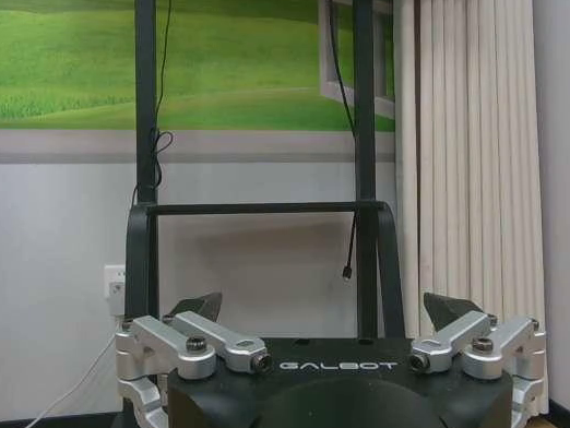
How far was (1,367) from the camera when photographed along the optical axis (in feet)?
3.48

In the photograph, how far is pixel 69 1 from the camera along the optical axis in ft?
3.42

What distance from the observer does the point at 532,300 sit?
1.06 m

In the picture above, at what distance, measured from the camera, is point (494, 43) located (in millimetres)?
1031

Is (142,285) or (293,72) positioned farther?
(293,72)

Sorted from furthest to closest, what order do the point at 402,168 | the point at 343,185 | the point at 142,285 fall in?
the point at 343,185, the point at 402,168, the point at 142,285

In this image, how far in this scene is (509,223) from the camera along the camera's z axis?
3.435ft

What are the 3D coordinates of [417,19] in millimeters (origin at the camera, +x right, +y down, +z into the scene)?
(332, -488, 1039)

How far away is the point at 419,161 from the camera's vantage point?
3.377 ft

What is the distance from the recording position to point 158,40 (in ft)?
3.50

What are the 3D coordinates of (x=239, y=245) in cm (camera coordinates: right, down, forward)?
(-11.7, 8.1, 111.6)

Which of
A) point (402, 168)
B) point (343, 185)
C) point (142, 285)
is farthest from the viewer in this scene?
point (343, 185)

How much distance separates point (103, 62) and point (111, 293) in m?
0.57

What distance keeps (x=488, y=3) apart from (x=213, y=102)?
73.5 cm

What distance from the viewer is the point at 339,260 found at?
1149 millimetres

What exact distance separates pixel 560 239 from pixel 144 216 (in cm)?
98.6

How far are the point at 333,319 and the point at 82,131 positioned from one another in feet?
2.62

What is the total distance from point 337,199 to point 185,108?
0.46m

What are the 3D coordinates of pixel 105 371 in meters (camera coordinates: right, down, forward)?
(-0.447, 0.394, 1.087)

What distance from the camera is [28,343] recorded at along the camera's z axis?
1065mm

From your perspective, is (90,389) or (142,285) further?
(90,389)

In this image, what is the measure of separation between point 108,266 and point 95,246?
0.198ft

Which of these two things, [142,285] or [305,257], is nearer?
[142,285]
